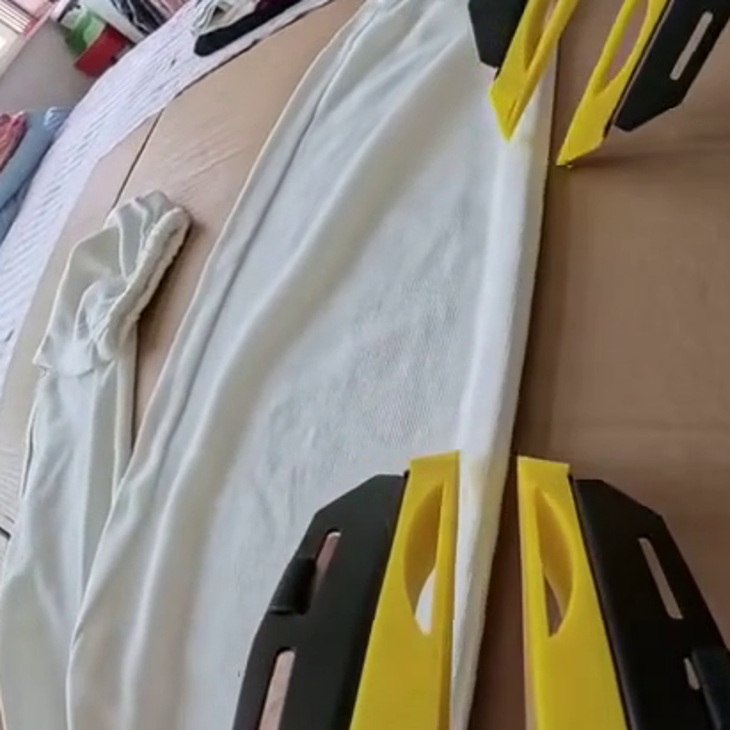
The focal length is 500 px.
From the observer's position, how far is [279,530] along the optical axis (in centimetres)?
27.2

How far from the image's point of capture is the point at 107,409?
444 millimetres

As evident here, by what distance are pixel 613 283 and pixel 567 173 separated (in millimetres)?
79

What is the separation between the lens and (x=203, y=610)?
0.29 m

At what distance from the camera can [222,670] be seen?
0.26 metres

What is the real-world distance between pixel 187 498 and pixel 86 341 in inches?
11.17

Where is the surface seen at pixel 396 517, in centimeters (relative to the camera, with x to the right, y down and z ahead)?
(0.6, 3.1, 9.8)

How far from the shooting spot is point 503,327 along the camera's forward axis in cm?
22.6

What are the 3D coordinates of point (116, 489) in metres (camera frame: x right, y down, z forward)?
(-0.213, 0.094, 0.394)

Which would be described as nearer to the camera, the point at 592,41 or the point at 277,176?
the point at 592,41

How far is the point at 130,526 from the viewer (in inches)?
14.36

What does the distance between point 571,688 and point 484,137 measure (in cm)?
31.2

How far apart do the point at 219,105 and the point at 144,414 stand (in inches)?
17.09

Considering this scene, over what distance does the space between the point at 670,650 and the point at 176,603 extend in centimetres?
32.3

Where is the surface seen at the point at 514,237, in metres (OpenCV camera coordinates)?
(0.072, -0.066, 0.243)

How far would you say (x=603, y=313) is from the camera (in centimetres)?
21.0

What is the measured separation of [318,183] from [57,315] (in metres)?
0.40

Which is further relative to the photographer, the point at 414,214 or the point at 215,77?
the point at 215,77

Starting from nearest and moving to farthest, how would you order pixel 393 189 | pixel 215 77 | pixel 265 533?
pixel 265 533
pixel 393 189
pixel 215 77

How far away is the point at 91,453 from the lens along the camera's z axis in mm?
429

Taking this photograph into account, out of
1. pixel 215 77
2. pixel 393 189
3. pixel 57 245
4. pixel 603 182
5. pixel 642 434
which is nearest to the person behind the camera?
pixel 642 434

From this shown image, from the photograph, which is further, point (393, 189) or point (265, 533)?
point (393, 189)

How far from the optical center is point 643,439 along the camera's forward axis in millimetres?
179
